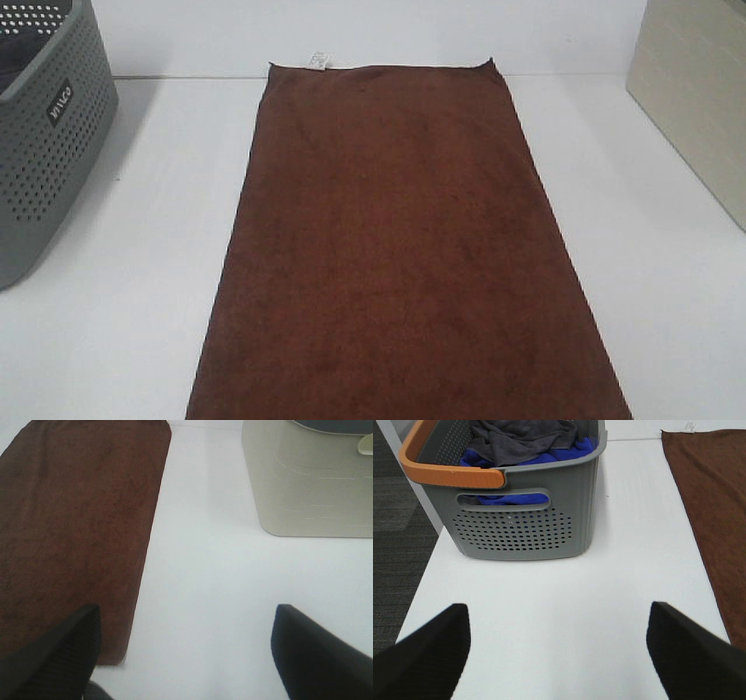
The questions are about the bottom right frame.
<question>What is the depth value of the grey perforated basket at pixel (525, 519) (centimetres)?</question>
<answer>39.5 cm.</answer>
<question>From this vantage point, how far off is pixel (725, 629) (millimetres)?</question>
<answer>384 mm.</answer>
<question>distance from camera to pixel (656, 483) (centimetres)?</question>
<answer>59.2 cm.</answer>
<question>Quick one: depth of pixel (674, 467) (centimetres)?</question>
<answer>62.7 cm.</answer>
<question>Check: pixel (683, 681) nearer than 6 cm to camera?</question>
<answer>No.</answer>
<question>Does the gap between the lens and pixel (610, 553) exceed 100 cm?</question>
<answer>No.</answer>
